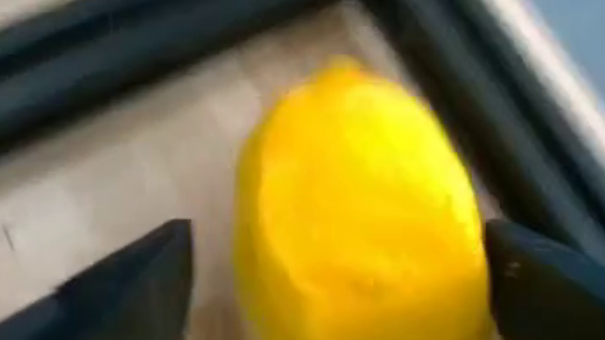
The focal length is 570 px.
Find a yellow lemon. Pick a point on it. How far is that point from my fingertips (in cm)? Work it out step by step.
Where the fingertips would meet: pixel (345, 249), depth ~ 11.0 cm
Yellow lemon: pixel (363, 251), depth ~ 8.6 cm
Forward = object depth - fingertip depth = 8.6 - 11.0 = -2.4 cm
Right of the fingertips ~ 0.1 cm
Down from the fingertips ~ -0.4 cm
Distance = sqrt(forward**2 + right**2 + down**2) = sqrt((-2.4)**2 + 0.1**2 + (-0.4)**2) = 2.4 cm
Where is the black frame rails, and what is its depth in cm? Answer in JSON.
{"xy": [132, 23], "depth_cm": 12.6}
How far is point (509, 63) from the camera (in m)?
0.13
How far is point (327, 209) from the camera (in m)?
0.09
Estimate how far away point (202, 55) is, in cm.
13.4
